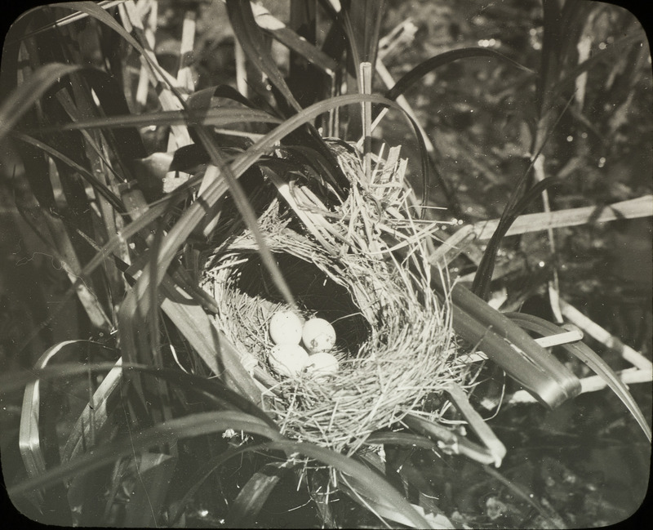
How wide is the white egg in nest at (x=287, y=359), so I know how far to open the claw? Something like 1.9 cm.
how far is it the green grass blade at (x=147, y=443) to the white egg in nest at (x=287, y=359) Just about 8.8 cm.
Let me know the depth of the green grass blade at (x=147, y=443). Its depth is about 36.5 cm.
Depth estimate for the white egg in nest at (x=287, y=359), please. The camera is 39.5 cm from the white egg in nest at (x=287, y=359).
